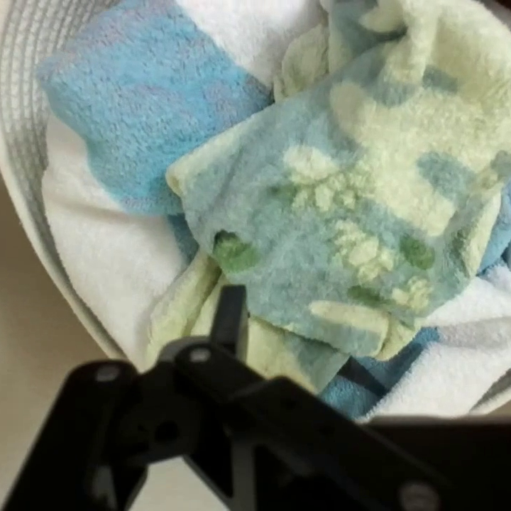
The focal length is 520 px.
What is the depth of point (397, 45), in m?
0.195
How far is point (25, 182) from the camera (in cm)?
33.5
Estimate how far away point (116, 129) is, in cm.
24.0
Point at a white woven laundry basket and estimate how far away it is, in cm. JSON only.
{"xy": [4, 135], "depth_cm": 32.1}
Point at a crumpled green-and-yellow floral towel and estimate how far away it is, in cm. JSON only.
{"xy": [327, 191], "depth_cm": 22.4}
